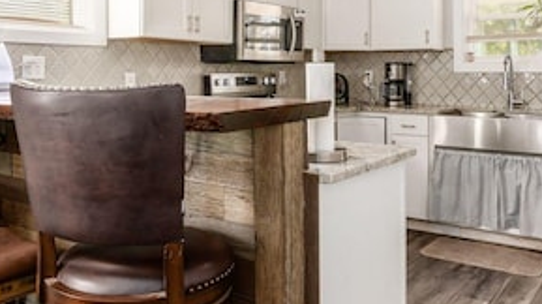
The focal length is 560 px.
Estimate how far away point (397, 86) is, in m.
4.902
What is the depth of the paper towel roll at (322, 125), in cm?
164.8
